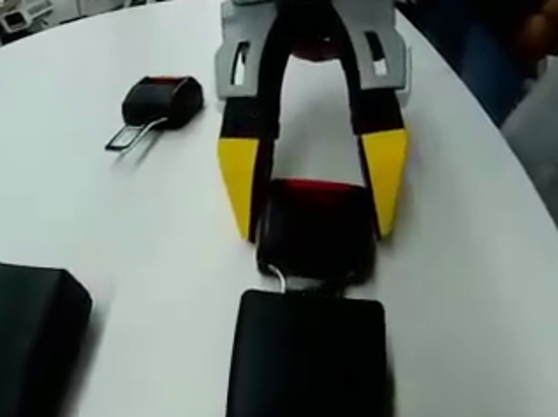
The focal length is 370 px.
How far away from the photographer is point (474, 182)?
216 mm

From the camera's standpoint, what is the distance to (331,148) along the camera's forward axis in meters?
0.237

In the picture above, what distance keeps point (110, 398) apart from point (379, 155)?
0.508 ft

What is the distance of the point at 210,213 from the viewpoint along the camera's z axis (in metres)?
0.195

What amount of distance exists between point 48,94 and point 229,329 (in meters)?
0.356

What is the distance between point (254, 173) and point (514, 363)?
5.79 inches

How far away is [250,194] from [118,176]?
10.2 centimetres

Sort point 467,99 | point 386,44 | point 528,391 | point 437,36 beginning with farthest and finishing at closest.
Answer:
point 437,36, point 467,99, point 386,44, point 528,391

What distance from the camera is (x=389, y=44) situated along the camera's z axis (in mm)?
171

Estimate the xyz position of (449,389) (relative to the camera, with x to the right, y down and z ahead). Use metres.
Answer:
(0.068, 0.070, 0.123)

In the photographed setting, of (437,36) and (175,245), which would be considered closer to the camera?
(175,245)

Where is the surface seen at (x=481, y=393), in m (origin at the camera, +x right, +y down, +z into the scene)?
(0.082, 0.072, 0.121)

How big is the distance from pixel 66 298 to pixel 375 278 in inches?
5.31

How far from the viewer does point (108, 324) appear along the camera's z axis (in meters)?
0.148

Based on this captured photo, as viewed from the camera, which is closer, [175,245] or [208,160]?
[175,245]

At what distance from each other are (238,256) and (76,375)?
3.66 inches

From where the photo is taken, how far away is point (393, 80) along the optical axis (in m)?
0.169

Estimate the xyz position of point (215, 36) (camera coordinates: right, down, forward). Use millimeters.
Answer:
(-78, -213, 419)

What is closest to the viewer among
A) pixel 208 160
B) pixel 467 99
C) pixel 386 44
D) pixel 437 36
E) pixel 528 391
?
pixel 528 391

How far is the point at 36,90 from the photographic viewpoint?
0.361 m

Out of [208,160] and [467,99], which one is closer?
[208,160]

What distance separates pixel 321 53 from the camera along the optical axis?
0.228 m

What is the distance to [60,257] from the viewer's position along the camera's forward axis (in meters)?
0.176
